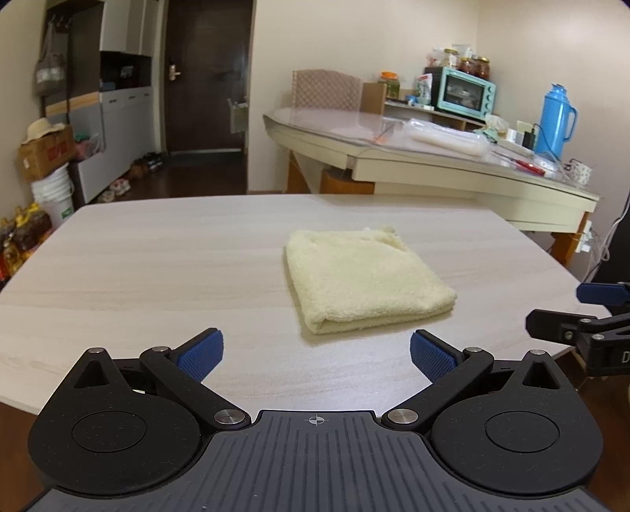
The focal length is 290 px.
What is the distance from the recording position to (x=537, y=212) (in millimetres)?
613

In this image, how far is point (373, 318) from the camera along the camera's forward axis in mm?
232

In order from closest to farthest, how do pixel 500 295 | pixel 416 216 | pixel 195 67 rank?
pixel 500 295, pixel 416 216, pixel 195 67

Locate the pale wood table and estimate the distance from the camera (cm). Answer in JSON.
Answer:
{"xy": [157, 256], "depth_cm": 29.6}

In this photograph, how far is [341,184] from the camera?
1.639 ft

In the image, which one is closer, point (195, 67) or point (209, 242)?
point (209, 242)

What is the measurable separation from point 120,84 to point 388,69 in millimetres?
2583

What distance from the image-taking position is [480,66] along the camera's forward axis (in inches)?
55.22

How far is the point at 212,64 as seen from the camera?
101.08 inches

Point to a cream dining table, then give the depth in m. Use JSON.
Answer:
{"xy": [433, 165], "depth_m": 0.482}

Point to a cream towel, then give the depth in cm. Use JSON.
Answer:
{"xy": [364, 281], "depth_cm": 26.2}

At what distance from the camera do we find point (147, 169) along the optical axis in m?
2.418

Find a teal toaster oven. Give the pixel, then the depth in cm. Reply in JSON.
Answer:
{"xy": [464, 92], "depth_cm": 150.0}

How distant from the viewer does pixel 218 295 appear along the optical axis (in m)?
0.254

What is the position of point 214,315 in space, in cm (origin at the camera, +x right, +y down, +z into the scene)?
(-8.3, 4.6, 23.2)

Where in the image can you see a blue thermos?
[554, 118]

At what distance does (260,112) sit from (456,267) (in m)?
1.736

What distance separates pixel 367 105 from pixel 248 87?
2.457 ft

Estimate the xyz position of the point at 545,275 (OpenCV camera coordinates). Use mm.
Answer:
(324, 23, 321)

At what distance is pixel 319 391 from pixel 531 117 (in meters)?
1.885

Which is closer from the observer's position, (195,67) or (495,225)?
(495,225)

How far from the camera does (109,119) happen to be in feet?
5.670
